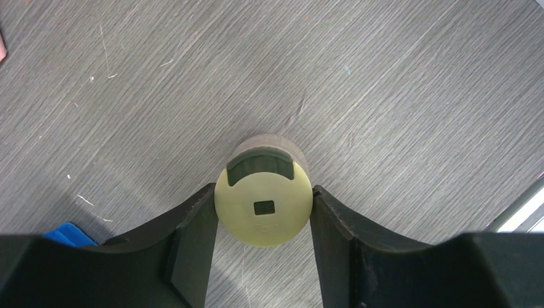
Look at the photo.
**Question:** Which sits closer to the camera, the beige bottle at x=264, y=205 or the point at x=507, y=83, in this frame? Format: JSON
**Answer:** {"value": "beige bottle at x=264, y=205"}

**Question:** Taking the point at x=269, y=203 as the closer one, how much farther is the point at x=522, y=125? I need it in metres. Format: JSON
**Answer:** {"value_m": 0.099}

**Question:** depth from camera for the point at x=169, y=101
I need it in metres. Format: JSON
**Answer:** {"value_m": 0.234}

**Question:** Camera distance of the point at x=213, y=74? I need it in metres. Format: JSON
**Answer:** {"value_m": 0.231}

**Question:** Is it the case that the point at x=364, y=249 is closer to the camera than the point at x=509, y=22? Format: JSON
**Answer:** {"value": true}

